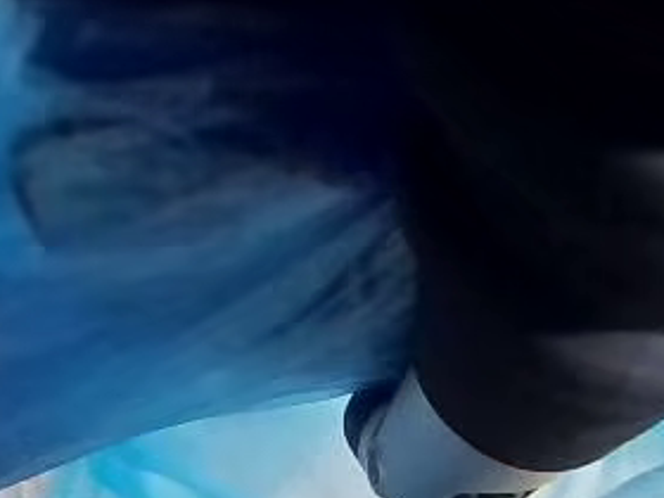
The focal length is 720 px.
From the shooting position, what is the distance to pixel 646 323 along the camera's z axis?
6.7cm

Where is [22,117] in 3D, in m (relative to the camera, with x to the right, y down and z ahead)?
(-0.033, -0.014, 0.089)

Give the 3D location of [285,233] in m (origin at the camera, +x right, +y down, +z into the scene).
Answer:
(-0.006, -0.002, 0.093)

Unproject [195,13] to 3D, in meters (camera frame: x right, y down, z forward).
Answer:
(-0.013, -0.023, 0.081)

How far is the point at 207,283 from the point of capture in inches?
3.83

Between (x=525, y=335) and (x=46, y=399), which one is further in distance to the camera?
(x=46, y=399)

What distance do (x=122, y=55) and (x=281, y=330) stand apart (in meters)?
0.038

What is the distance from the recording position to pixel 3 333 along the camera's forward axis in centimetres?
10.2

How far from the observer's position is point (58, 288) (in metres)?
0.098

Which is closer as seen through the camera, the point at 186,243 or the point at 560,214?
the point at 560,214

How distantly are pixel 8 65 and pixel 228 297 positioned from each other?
34 millimetres

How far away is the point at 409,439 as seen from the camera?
0.099 meters

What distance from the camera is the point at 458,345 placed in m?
0.082

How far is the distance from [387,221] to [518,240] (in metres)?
0.026

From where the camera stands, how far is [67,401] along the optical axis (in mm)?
108

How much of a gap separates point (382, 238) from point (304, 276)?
0.012 meters

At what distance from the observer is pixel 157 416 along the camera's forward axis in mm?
110

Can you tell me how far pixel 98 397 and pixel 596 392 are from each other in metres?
0.071

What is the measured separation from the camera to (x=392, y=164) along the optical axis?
88mm

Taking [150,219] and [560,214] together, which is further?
[150,219]
